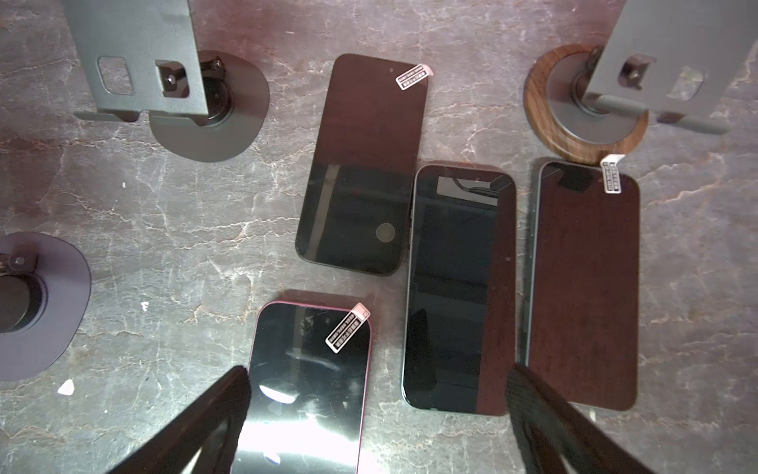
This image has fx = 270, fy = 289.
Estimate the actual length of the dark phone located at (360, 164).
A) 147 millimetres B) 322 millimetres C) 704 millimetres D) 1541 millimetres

A) 147 millimetres

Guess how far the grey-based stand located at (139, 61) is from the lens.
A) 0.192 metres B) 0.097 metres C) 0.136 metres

C) 0.136 metres

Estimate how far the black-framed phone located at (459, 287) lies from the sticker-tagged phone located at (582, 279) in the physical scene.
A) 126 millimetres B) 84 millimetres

B) 84 millimetres

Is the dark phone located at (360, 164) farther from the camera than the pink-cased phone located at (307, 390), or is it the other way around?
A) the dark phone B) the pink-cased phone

A) the dark phone

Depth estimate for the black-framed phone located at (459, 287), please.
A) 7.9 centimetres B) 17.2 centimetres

B) 17.2 centimetres

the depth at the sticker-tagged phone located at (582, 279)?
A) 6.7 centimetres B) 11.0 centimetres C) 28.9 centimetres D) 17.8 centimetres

D) 17.8 centimetres

